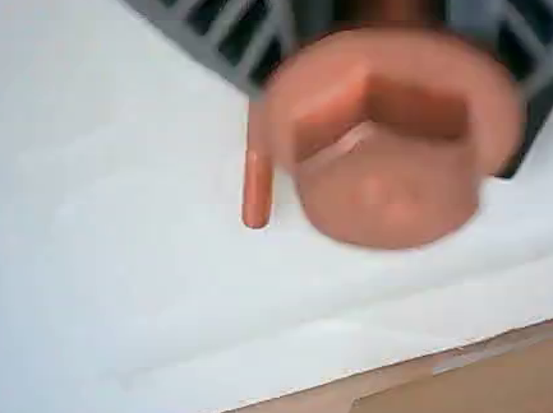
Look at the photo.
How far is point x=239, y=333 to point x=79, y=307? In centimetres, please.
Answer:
I'd say 7.9 cm.
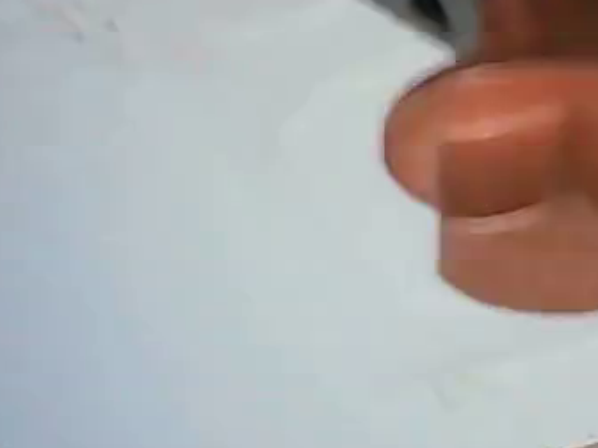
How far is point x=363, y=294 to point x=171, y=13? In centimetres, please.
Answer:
I'd say 9.9 cm.
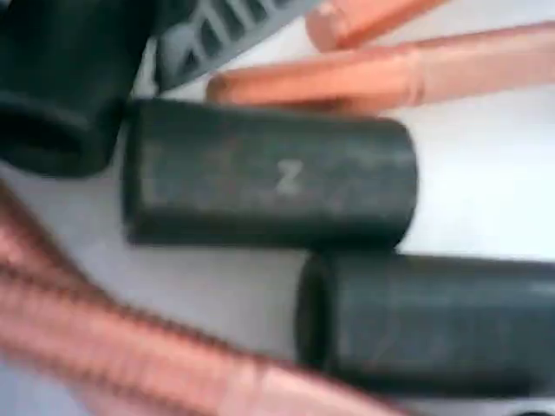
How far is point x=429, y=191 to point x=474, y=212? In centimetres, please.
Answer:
I'd say 1.7 cm.
